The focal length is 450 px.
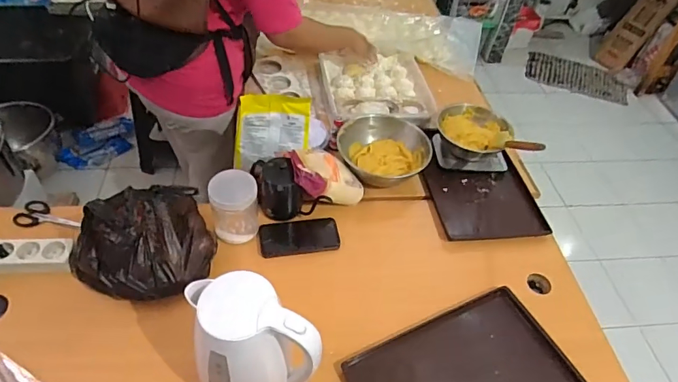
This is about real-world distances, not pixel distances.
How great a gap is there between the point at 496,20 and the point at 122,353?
257.9 cm

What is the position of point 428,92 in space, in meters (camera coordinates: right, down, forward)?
(0.246, -0.271, 1.241)

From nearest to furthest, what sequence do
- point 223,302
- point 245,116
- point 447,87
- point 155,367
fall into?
point 223,302, point 155,367, point 245,116, point 447,87

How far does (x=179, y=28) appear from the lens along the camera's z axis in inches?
39.11

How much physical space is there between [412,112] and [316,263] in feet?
1.733

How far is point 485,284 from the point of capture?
0.892 meters

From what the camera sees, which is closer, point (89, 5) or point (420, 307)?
point (420, 307)

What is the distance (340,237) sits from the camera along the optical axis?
3.099 feet

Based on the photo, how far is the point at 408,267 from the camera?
895 mm

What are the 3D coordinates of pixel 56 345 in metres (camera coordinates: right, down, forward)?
(-0.468, 0.256, 0.746)

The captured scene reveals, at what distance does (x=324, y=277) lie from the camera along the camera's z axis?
87.7cm

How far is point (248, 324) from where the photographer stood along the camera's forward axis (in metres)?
0.589

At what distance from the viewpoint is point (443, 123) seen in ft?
3.813

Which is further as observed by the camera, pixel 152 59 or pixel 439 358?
pixel 152 59

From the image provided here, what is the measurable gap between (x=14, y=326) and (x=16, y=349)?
5.1 cm

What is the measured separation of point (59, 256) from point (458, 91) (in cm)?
112.0

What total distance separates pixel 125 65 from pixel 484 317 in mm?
964

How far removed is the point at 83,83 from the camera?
198.7 centimetres

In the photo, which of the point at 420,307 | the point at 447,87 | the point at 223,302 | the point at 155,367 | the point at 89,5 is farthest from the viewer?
the point at 447,87

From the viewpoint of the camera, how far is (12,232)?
894mm

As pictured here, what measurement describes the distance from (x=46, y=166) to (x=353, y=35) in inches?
53.70

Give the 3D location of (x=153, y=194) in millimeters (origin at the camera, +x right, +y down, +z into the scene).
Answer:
(-329, 6, 798)

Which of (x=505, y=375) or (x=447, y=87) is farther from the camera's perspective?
(x=447, y=87)
